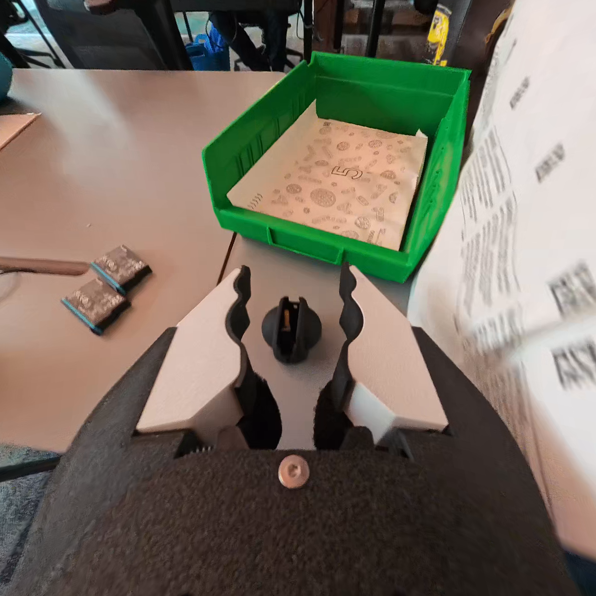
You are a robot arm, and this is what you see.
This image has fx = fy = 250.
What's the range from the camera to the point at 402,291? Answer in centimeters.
26.1 centimeters

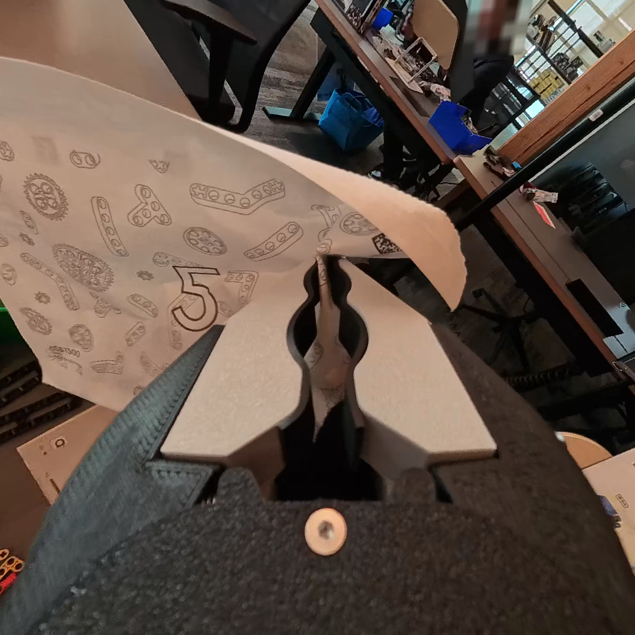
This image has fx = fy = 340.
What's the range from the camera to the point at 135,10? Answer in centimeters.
101.4 centimeters

